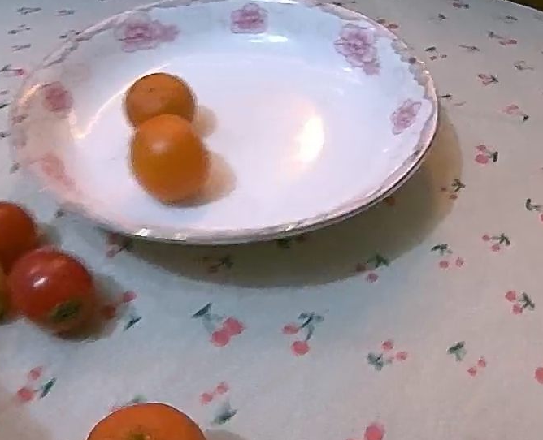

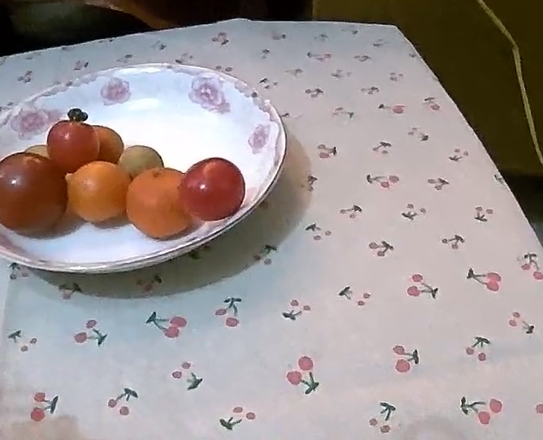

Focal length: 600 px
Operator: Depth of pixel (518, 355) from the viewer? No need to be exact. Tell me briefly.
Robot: Pixel (518, 355) sits about 254 mm away.
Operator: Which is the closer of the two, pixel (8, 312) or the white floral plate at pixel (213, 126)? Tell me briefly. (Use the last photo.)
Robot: Pixel (8, 312) is nearer.
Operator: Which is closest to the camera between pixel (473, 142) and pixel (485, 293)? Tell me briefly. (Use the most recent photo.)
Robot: Pretty sure it's pixel (485, 293).
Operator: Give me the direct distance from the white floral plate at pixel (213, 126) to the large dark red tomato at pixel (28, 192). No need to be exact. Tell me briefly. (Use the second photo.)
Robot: That's roughly 123 mm.
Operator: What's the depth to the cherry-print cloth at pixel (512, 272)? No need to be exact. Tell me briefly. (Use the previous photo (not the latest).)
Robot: Approximately 225 mm.
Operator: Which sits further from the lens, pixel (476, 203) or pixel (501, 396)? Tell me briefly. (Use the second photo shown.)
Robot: Pixel (476, 203) is deeper.
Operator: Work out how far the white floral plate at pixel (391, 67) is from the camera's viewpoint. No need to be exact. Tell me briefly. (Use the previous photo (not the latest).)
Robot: 272 mm from the camera.
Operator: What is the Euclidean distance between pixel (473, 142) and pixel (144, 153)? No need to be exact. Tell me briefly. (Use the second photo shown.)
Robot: 206 mm
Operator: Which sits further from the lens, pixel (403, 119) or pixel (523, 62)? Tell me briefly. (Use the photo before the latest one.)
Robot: Probably pixel (523, 62).
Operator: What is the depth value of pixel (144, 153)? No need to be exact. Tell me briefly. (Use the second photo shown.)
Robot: 316 mm, roughly.
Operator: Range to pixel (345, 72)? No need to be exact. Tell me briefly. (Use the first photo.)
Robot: Roughly 291 mm.
